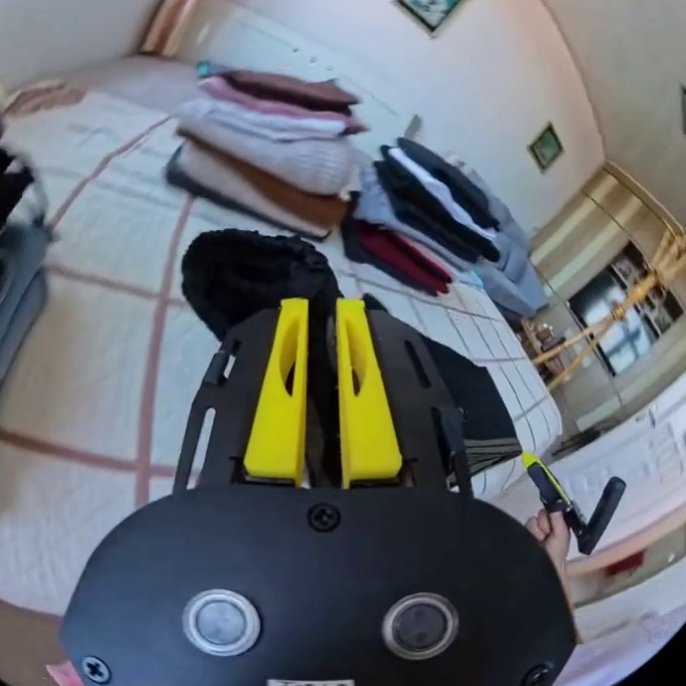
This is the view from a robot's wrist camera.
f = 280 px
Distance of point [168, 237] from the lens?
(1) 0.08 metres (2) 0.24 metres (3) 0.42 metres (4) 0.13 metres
(3)
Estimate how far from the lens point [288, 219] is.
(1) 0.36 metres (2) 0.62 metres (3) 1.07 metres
(2)
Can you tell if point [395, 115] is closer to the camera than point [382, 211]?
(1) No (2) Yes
(1)
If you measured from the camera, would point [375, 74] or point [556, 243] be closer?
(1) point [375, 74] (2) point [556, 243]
(1)
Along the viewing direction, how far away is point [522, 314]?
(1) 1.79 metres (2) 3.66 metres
(2)
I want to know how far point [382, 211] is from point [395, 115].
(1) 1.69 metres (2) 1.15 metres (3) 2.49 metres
(3)
